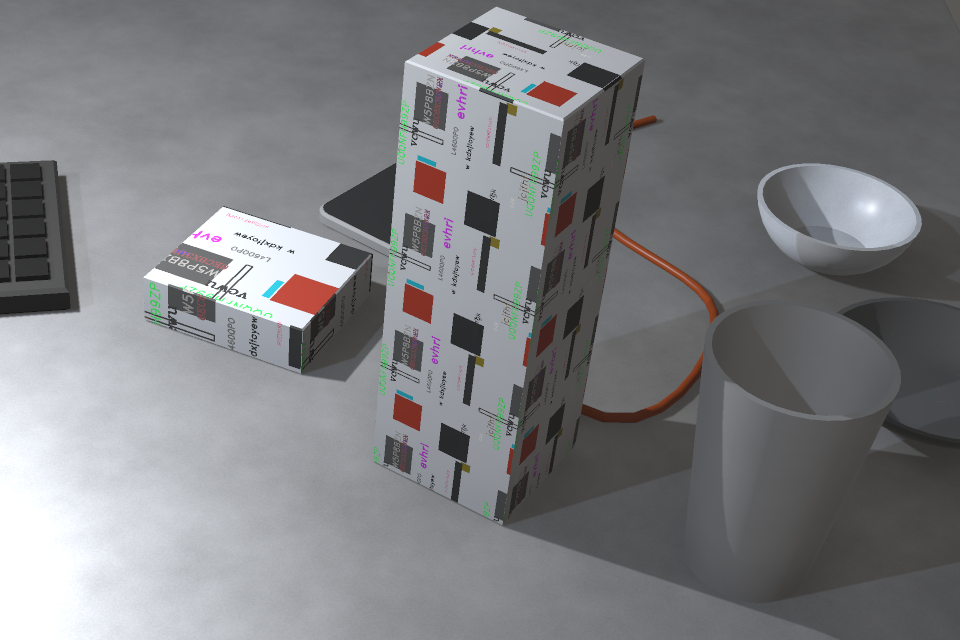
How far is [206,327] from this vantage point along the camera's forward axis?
2.489 ft

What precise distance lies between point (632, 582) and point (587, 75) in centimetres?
22.0

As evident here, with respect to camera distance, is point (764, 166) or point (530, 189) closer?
point (530, 189)

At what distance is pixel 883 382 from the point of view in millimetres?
620

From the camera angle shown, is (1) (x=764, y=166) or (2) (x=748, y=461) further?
(1) (x=764, y=166)

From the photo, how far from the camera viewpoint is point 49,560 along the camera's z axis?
634mm

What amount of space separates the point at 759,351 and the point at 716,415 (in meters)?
0.06

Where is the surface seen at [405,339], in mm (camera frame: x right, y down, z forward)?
(-32, 8, 655)

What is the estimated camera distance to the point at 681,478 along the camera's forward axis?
0.72 metres

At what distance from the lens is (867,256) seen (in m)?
0.84

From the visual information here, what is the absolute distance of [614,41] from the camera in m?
1.10

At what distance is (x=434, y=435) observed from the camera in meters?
0.67

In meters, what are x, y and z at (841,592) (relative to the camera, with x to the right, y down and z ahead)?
(0.158, 0.119, 0.666)

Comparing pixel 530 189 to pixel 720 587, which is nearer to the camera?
pixel 530 189

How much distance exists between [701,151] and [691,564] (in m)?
0.38

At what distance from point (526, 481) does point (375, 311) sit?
0.16 m

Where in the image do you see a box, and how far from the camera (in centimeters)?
(258,288), 75.9 centimeters

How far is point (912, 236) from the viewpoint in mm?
853
